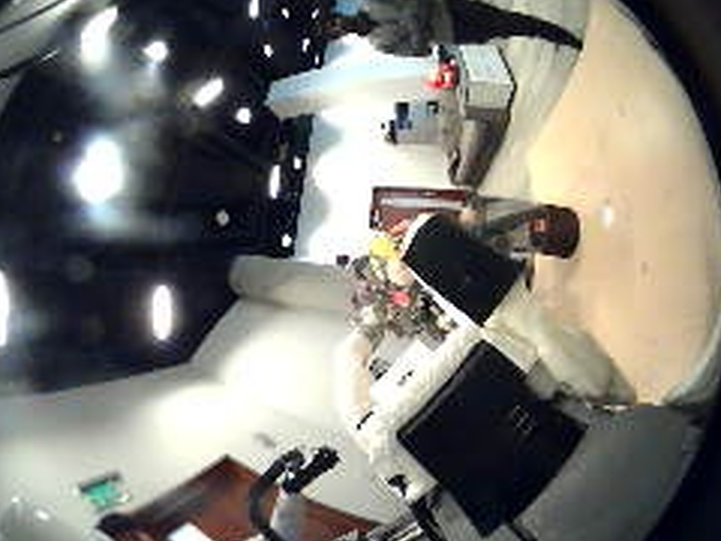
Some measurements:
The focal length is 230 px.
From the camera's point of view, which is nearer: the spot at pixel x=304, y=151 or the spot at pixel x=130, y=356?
Going with the spot at pixel x=130, y=356.
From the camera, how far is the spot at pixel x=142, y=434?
It's roughly 0.97 metres from the lens.
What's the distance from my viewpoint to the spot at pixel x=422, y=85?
Around 2.88 metres.
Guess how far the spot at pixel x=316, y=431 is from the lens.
Close to 1.72 metres.
